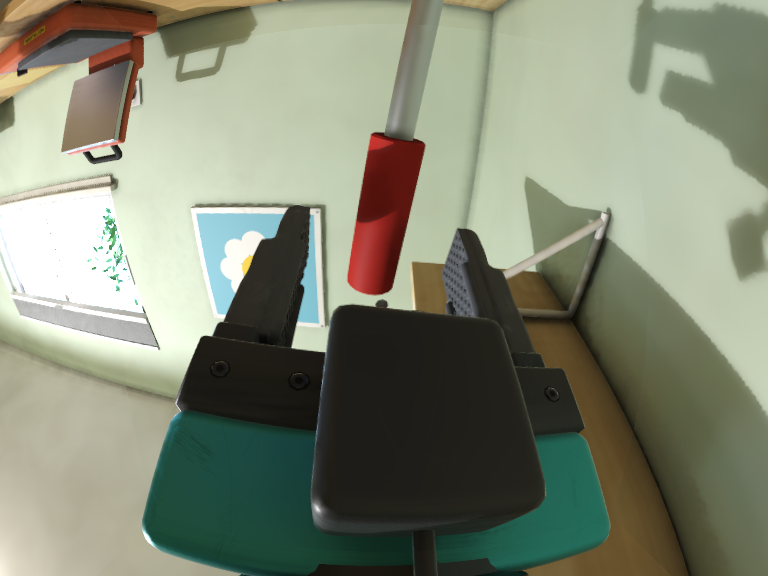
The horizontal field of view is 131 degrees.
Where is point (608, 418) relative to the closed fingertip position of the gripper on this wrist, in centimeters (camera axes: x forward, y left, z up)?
(8.7, -20.7, -14.1)

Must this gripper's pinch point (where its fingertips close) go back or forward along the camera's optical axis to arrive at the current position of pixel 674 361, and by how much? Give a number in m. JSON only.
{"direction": "forward", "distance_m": 0.039}

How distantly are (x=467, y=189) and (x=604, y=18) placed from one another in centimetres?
66.5

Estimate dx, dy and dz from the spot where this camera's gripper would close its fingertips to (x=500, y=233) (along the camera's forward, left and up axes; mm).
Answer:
(510, -245, 92)

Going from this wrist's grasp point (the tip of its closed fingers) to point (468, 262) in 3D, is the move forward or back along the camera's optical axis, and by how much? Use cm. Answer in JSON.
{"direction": "back", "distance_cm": 2.5}

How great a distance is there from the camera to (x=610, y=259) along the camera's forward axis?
0.982 feet

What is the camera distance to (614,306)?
28.9 cm

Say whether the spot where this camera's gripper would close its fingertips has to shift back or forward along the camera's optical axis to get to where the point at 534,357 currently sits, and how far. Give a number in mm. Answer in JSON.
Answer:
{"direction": "back", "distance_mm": 62}

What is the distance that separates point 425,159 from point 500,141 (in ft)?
0.819

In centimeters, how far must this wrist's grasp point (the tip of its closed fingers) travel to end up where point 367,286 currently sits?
2.8

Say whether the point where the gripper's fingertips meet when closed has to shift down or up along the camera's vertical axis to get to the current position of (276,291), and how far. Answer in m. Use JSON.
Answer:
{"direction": "down", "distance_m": 0.023}

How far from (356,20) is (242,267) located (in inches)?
32.48

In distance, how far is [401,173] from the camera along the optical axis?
0.142 m

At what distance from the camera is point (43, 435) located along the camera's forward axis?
3.455 ft

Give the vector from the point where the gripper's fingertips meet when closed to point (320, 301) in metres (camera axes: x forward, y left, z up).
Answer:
(0.952, 0.210, -0.067)

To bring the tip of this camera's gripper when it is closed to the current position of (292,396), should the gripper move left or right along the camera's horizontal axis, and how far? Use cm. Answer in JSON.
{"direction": "left", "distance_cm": 1.7}

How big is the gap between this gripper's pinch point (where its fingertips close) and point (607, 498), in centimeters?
24.8

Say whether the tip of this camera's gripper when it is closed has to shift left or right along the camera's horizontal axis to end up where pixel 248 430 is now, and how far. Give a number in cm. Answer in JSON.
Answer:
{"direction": "left", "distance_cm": 2.4}

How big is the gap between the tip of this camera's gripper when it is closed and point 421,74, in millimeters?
79

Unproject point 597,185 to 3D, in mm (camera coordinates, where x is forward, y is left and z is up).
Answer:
(320, -246, 118)
